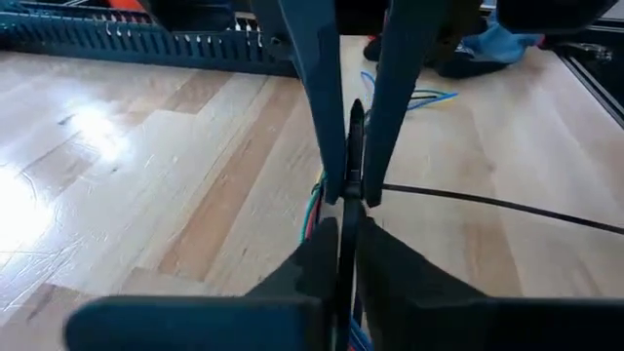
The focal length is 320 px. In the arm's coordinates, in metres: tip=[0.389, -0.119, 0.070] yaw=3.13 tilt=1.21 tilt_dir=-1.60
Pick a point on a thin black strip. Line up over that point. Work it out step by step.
Thin black strip: pixel (586, 223)
Spot straight below the gripper: (327, 332)
Offset right in the image ≈ 0.181 m
Offset up in the image ≈ 0.074 m
Image right, in the arm's axes = (cos(yaw), sin(yaw)) = (cos(3.13), sin(3.13)) = (-1.000, 0.012)
Image up, in the arm's axes = (-sin(yaw), cos(yaw)) = (-0.012, -1.000)
Move = offset right × image right + offset up × image up = 0.181 × (-1.000, 0.012) + 0.074 × (-0.012, -1.000) = (-0.182, -0.072) m
Target = tip + move = (0.389, -0.119) + (-0.182, -0.072) = (0.207, -0.191) m
Length of the move = √((-0.182)² + (-0.072)²) = 0.196 m
Lined up to begin with (within 0.02 m)? 0.196 ≥ 0.02, so no
